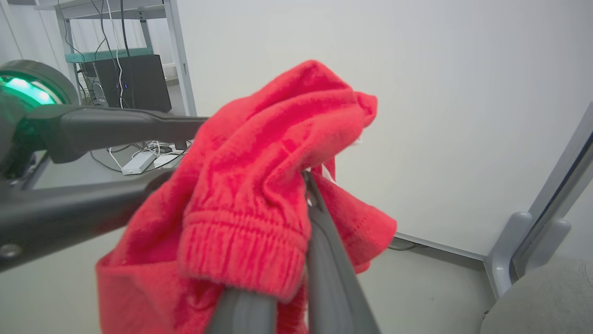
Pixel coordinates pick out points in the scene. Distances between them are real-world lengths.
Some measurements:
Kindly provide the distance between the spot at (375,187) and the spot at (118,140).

~0.611 meters

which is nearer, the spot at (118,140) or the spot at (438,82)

The spot at (118,140)

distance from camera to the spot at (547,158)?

~0.436 meters

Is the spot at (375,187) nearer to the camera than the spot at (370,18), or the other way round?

The spot at (370,18)

